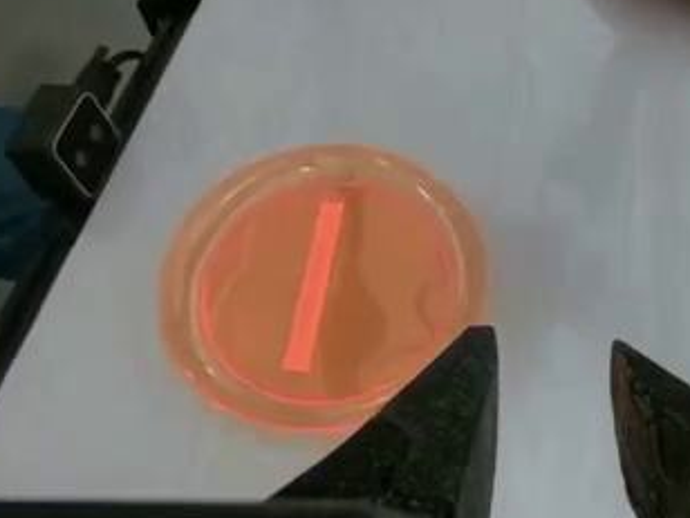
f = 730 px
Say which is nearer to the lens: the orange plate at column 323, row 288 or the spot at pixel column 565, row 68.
the orange plate at column 323, row 288
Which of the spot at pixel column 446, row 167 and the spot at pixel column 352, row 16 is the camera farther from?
the spot at pixel column 352, row 16
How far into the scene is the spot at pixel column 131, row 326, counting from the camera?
approx. 0.370 metres
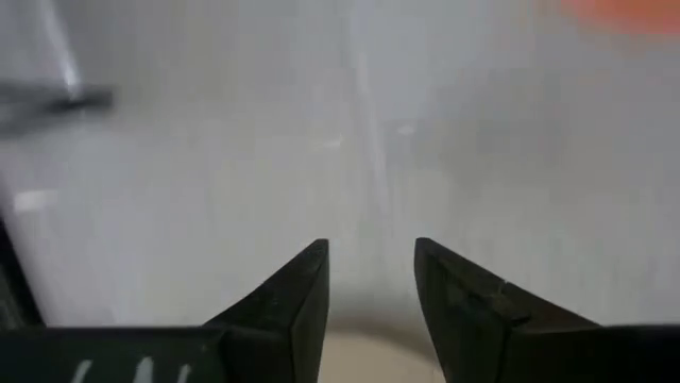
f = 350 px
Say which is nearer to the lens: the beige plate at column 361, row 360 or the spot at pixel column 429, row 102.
the spot at pixel column 429, row 102
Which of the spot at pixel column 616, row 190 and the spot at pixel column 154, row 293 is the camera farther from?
the spot at pixel column 154, row 293
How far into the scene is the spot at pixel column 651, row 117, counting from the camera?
approx. 0.183 metres
